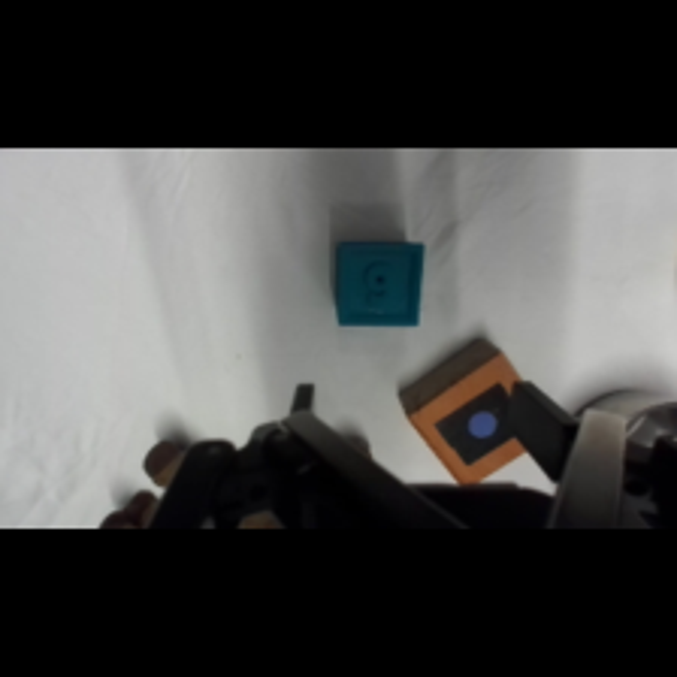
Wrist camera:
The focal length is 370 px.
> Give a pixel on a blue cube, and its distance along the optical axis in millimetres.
376,285, 247 mm
